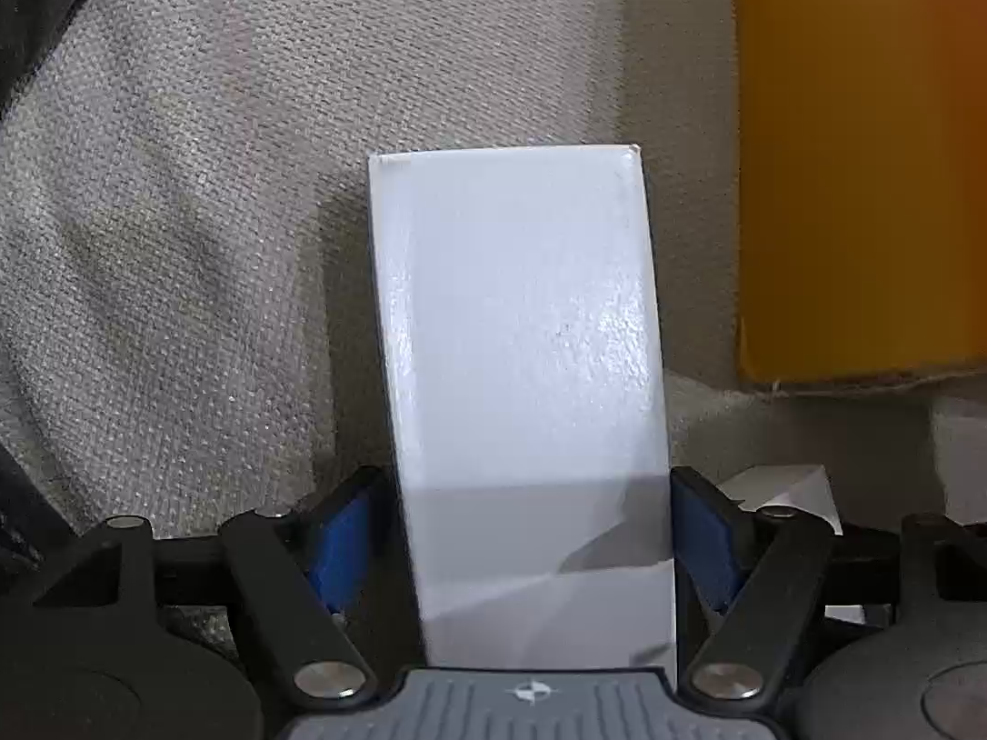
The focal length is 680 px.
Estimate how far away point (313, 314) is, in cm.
13.4
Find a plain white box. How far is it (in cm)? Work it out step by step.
Pixel: (514, 261)
Edges: (392, 428), (662, 406)
Apparent size = sqrt((662 - 392)^2 + (428 - 406)^2) = 271 px
Physical size ≈ 5.0 cm
Depth = focal length * physical size / apparent size = 680 * 5.0 / 271 = 12.5 cm
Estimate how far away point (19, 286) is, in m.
0.110
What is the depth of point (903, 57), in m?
0.126
